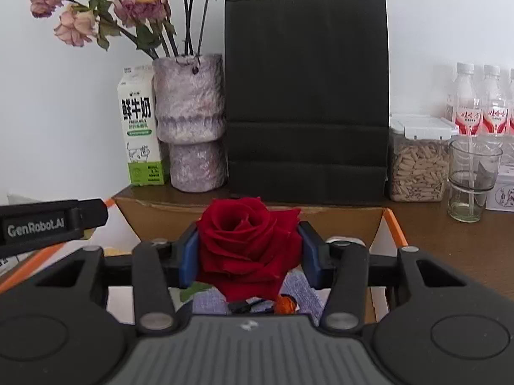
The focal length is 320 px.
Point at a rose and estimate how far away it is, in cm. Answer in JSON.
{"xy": [251, 246], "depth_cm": 11.7}
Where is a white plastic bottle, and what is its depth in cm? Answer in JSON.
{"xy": [462, 110], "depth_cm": 43.9}
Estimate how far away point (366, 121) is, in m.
0.438
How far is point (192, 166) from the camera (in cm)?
55.2
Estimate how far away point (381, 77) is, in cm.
40.9
